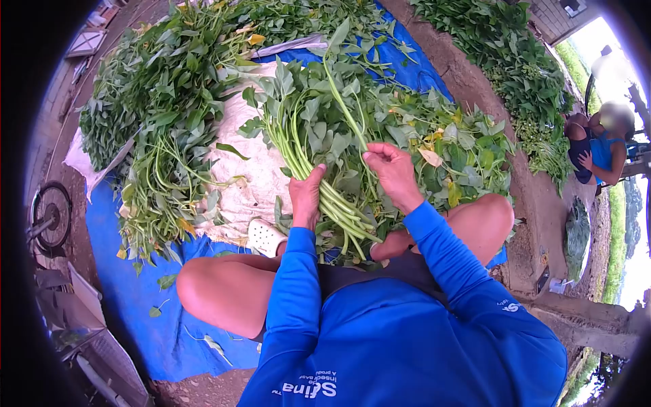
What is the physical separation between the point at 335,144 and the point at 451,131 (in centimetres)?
44.1

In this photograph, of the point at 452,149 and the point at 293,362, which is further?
the point at 452,149

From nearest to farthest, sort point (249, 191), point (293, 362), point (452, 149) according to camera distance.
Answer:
point (293, 362) → point (452, 149) → point (249, 191)

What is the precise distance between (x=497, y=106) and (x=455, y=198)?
1.733ft

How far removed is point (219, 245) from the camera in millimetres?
687

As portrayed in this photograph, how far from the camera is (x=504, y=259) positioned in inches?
34.50

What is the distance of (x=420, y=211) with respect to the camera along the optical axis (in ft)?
1.227

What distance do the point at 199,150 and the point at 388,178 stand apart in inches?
29.39

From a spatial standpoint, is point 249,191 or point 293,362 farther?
point 249,191

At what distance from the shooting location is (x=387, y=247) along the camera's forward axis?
26.79 inches

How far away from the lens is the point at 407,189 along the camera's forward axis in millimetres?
365

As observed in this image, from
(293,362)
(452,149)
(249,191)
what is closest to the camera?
(293,362)

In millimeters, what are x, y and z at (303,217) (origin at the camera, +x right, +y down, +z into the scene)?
(-89, 16, 438)

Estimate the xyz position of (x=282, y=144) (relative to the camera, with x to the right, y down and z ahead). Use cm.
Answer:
(-15.7, -16.4, 48.9)

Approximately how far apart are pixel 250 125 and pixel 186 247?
0.563m

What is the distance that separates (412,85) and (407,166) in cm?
78.5

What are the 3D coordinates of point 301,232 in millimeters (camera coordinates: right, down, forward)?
(-89, 47, 424)

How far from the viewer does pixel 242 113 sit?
76.7cm

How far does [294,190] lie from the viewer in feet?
1.540

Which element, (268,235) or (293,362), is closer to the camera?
(293,362)

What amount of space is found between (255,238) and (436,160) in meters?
0.682

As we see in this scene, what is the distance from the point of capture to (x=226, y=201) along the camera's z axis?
703 mm

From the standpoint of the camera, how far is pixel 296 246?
41.6cm
